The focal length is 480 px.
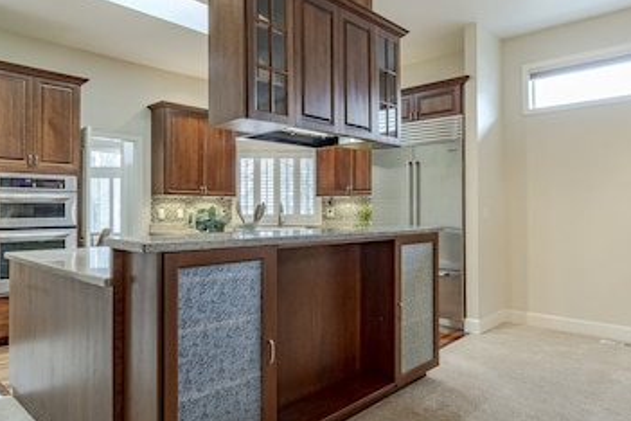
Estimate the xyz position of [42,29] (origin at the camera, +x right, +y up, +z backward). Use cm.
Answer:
(-270, 178, -458)

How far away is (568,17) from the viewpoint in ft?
15.0

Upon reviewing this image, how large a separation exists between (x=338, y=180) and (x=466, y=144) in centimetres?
201

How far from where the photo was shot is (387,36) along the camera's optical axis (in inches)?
139

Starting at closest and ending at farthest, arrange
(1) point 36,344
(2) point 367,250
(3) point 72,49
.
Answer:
1. (1) point 36,344
2. (2) point 367,250
3. (3) point 72,49

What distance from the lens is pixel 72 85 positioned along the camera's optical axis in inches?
176

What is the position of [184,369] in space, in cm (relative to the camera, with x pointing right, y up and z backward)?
(-51, -61, -181)

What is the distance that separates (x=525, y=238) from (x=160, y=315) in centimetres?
430

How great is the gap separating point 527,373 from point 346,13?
282 centimetres

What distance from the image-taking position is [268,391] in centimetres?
214

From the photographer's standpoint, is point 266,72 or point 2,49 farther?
point 2,49

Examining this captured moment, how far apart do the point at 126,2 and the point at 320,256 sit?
9.72 feet

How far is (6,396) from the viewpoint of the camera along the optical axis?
9.61ft

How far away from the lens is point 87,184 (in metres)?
4.84

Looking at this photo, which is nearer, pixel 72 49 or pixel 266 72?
pixel 266 72

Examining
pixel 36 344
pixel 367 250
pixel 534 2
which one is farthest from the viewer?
pixel 534 2

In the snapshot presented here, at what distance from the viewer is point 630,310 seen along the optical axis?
14.6ft

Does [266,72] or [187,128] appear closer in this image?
[266,72]

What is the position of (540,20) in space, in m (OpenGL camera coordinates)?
(2.14, 1.82, -4.67)

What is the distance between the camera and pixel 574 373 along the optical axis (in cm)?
355

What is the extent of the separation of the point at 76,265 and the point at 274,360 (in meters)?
1.06

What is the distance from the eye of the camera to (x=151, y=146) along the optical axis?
226 inches

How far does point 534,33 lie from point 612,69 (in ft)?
2.71
